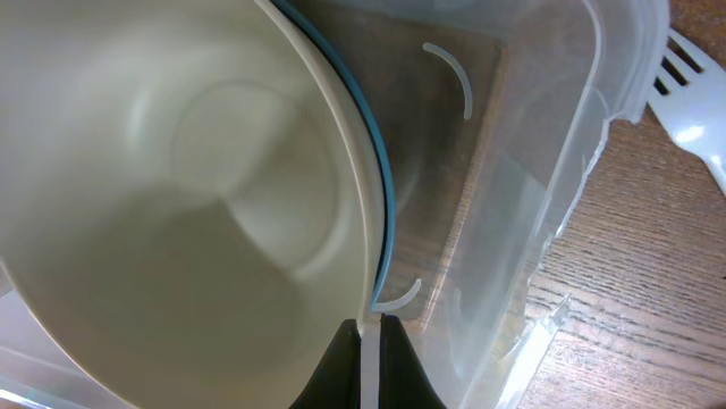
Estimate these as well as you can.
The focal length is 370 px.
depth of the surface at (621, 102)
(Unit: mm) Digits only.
156
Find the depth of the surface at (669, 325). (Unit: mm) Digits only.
185
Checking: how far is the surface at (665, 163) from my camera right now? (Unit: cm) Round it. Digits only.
16
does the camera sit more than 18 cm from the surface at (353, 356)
no
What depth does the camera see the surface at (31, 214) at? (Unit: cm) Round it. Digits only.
16
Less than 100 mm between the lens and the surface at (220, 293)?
no
